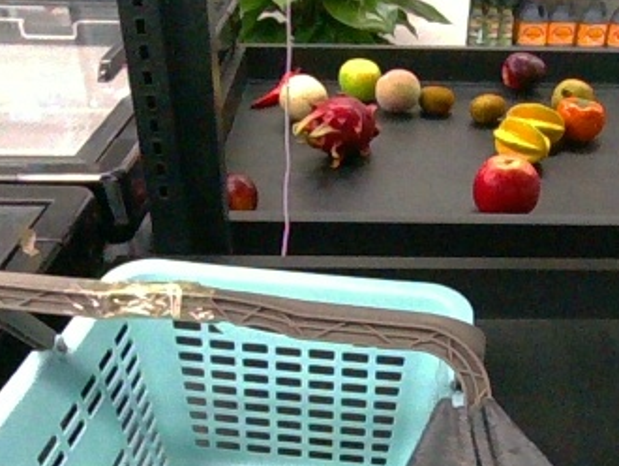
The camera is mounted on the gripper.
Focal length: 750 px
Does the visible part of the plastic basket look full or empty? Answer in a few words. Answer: It looks empty
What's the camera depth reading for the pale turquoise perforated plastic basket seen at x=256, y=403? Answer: 62.9 cm
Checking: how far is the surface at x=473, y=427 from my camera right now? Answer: 8.5 cm
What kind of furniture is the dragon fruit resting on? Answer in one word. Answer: Shelf
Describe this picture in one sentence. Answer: A light turquoise plastic basket stands in front of a black shelf holding assorted fruit, including a dragon fruit, star fruit and a red apple, with green leaves and bottles in the background.
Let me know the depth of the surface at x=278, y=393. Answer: 62.2 cm
